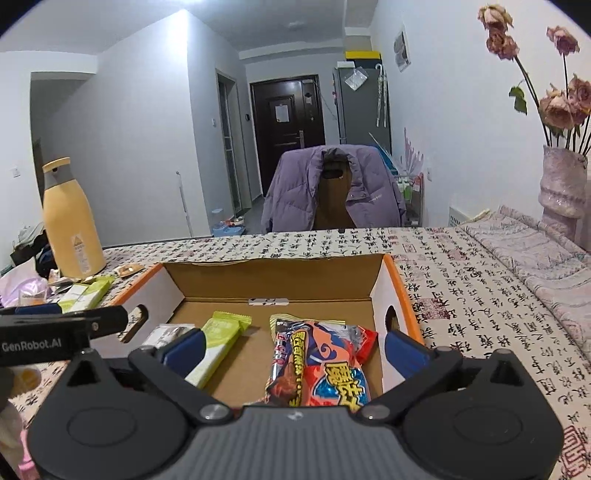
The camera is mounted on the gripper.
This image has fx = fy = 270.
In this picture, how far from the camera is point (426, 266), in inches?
~17.2 in
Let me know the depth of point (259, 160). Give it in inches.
~177.2 in
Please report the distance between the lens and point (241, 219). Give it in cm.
~320.9 cm
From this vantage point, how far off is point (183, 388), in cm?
~6.4 cm
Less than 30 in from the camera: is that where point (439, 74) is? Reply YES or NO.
NO
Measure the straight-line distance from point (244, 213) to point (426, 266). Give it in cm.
~358.0 cm
